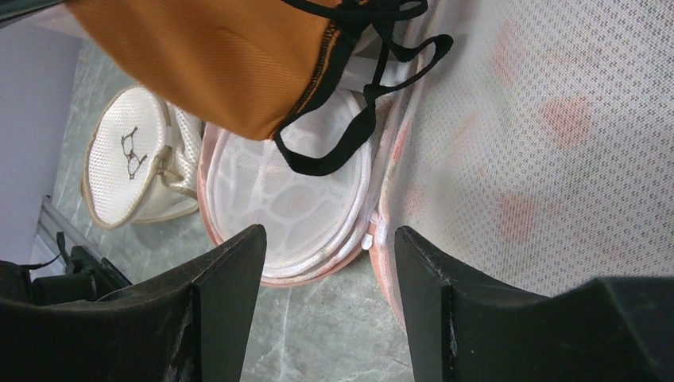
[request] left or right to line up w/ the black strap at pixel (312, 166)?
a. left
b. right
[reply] a
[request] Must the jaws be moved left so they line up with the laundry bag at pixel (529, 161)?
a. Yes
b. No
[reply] b
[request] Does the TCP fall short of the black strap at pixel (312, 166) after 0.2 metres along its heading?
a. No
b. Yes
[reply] a
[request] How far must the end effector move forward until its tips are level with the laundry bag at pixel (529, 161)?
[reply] 18 millimetres
